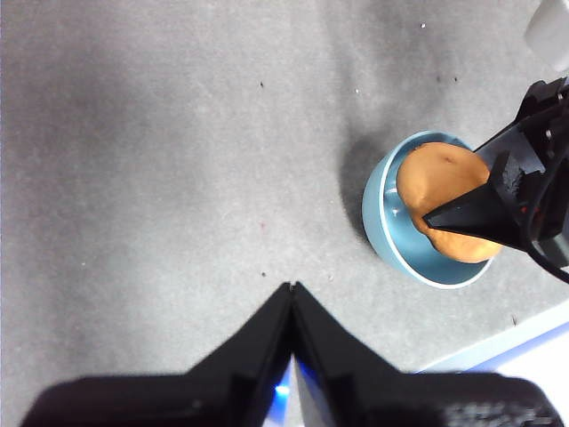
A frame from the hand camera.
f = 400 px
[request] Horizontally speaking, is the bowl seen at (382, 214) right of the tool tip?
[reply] yes
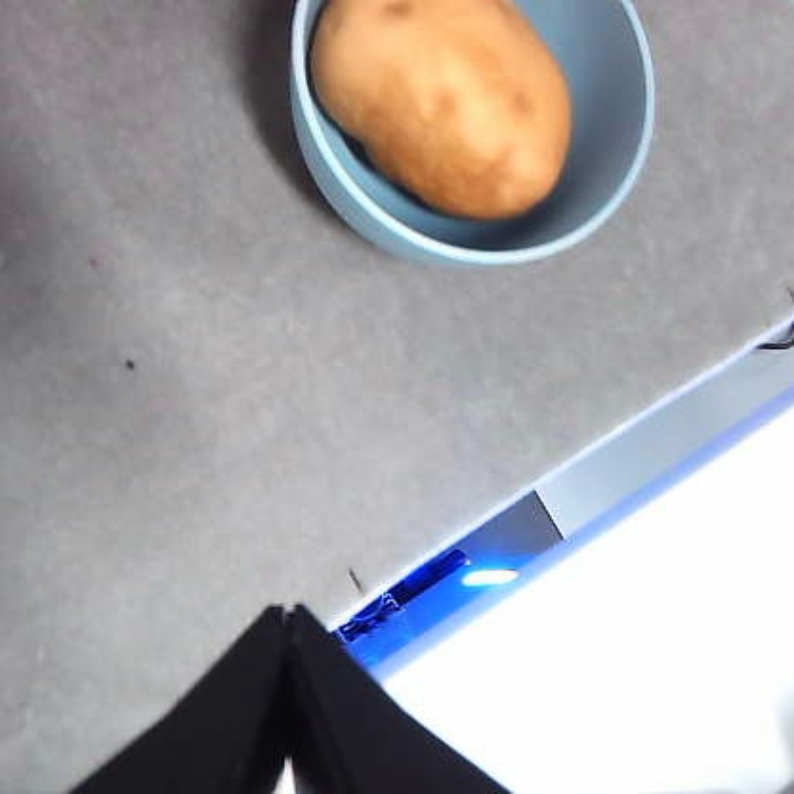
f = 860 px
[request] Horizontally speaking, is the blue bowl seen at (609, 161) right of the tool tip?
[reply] yes
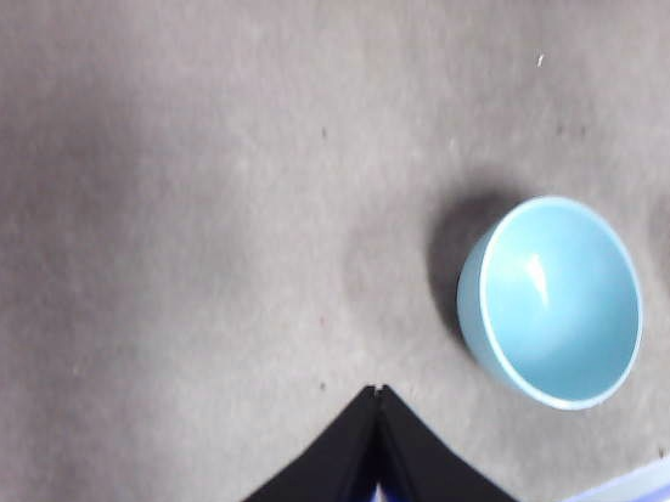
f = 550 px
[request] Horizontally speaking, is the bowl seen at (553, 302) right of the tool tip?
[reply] yes
